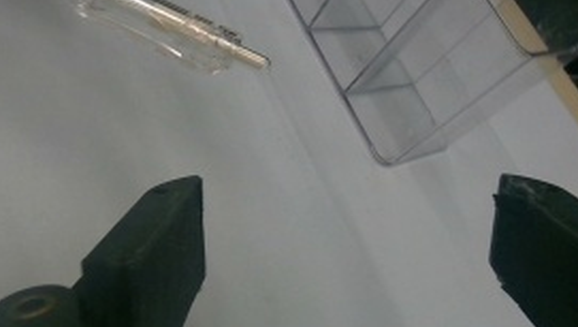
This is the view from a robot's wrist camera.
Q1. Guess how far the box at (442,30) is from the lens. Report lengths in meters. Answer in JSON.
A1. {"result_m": 0.183}

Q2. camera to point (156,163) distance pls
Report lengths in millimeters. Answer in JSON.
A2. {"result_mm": 174}

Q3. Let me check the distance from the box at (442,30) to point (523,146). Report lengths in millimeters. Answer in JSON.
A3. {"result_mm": 145}

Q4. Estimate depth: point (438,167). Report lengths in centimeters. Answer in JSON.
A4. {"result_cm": 24.3}

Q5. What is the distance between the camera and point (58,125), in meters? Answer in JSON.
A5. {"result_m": 0.164}

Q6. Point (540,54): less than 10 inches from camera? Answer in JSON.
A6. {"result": true}

